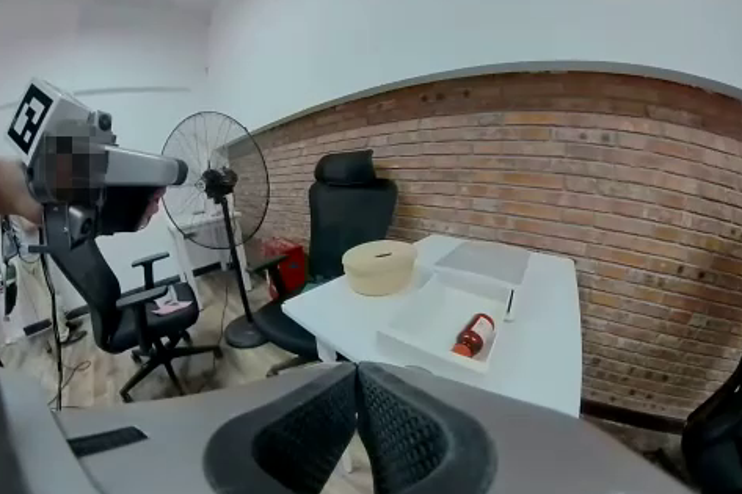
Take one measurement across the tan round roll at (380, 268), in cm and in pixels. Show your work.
Actual span ≈ 18.1 cm
Edges: (344, 268), (413, 268)
Apparent span = 413 − 344 = 69 px
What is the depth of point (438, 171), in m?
1.026
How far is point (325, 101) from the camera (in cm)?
116.5
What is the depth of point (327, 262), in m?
1.302
